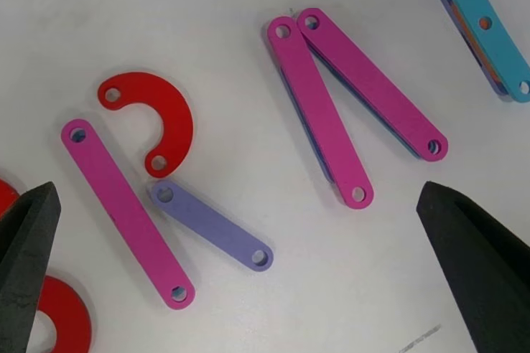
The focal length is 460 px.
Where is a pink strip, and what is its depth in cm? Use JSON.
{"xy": [82, 140], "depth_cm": 28.0}
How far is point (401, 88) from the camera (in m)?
0.307
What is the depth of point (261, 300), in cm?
29.6
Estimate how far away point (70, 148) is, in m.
0.275
